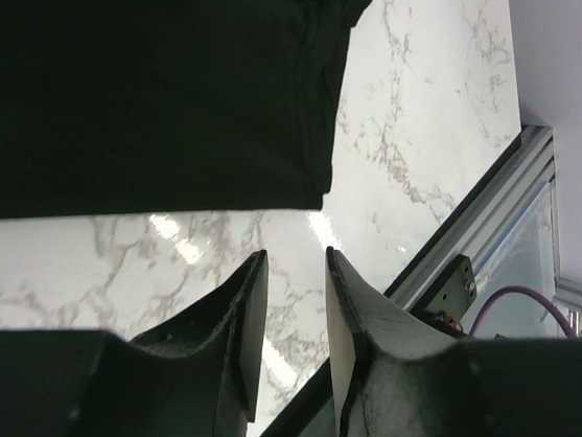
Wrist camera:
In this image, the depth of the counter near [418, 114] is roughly 32.1 cm.
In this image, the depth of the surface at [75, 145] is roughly 17.6 cm.
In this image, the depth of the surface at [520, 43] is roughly 43.2 cm.
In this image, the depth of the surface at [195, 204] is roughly 22.0 cm.
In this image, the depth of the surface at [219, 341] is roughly 7.2 cm.
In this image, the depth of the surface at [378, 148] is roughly 30.2 cm.
